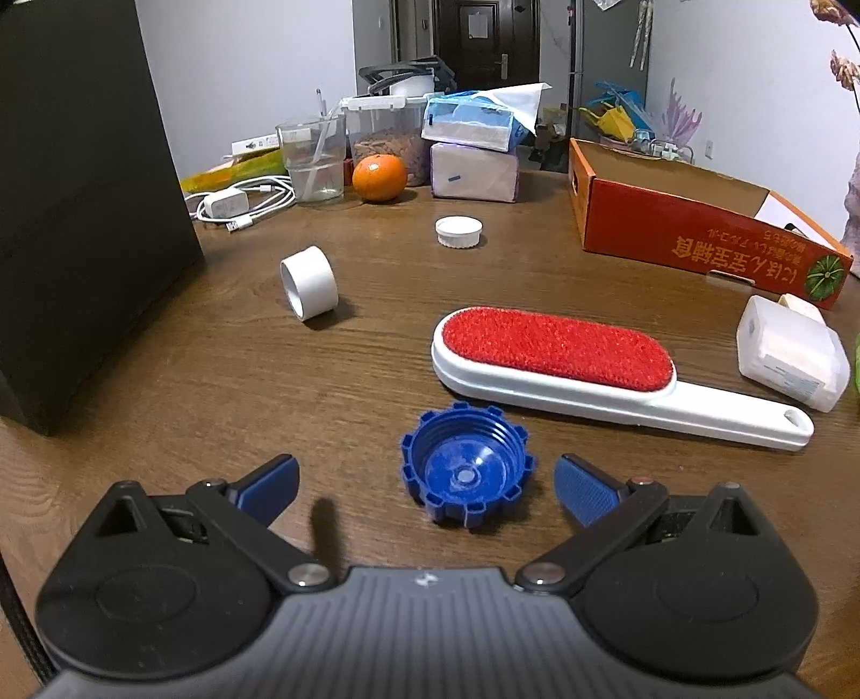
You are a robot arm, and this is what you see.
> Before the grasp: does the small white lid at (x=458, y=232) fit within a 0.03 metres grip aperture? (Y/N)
N
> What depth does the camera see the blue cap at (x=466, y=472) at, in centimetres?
The blue cap at (x=466, y=472) sits about 16.3 centimetres away.
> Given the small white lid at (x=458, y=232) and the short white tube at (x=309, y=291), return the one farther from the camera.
The small white lid is the more distant one.
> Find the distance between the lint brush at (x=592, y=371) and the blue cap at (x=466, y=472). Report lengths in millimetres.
Looks like 74 millimetres.
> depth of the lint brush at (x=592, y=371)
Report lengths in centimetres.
Approximately 17.6 centimetres.
